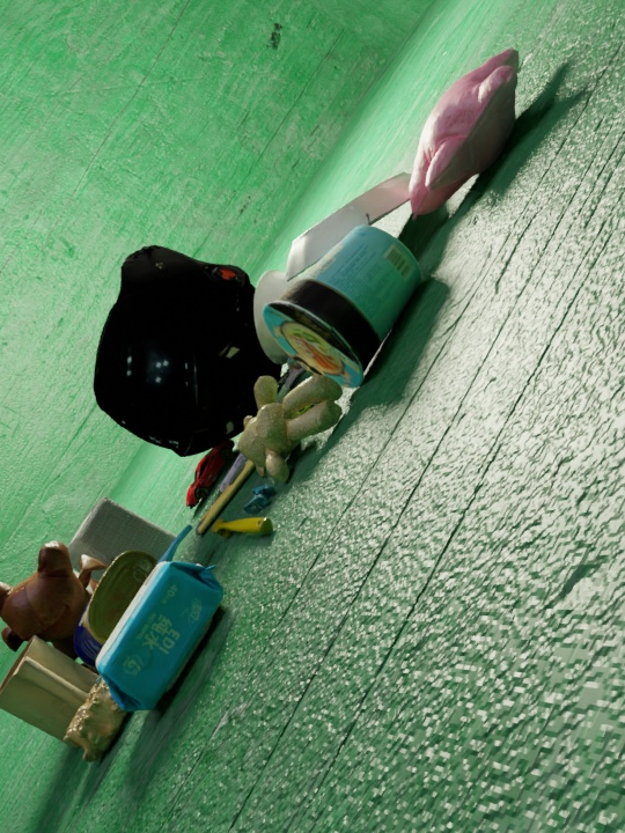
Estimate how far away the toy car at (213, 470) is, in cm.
139.8
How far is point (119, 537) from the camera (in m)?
1.342
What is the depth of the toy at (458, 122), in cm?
102.5
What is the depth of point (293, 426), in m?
0.963
